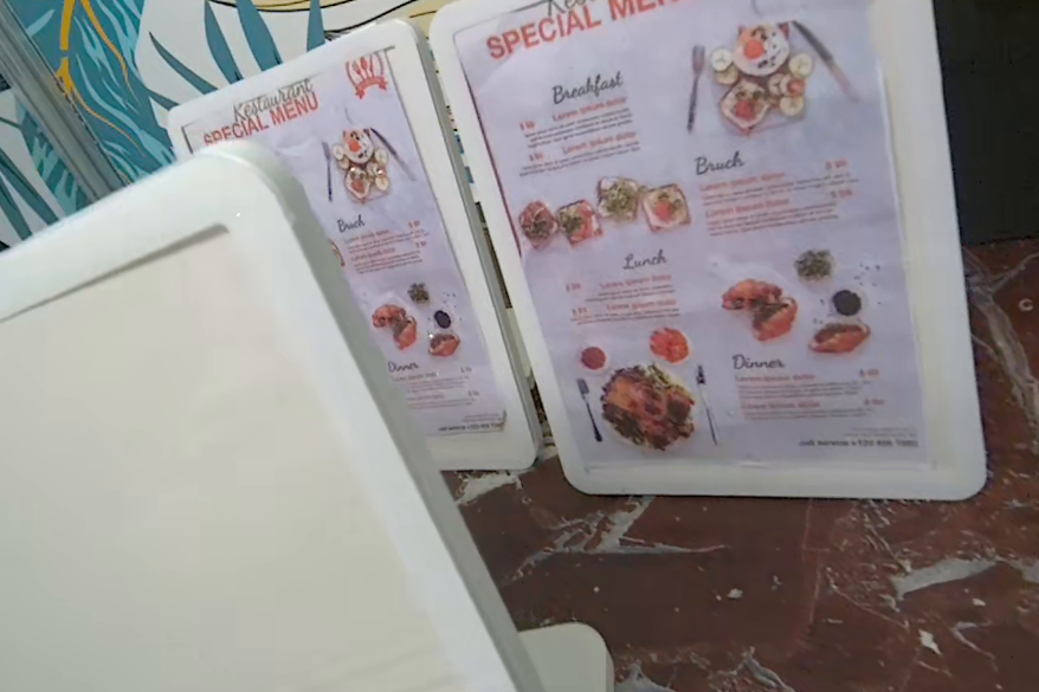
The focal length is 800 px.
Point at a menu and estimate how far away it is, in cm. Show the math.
Pixel: (682, 91)
Endpoints: (513, 226), (895, 176)
Size in the image = √((895 - 513)² + (226 - 176)²) = 385 px
Real size ≈ 14.1 cm
Distance = focal length · real size / size in the image = 800 · 14.1 / 385 = 29.3 cm
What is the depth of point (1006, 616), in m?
0.269
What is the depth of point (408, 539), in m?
0.154
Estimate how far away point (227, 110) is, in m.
0.427
